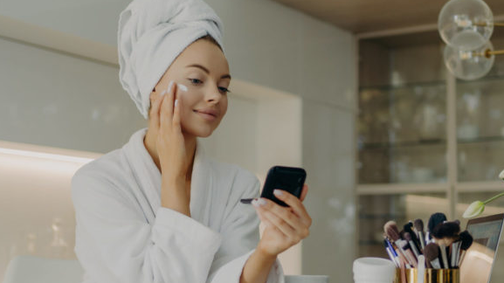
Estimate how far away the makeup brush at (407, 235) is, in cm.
122.4
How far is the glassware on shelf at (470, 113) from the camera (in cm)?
487.5
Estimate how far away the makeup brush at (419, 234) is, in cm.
125.1
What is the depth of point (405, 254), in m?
1.213
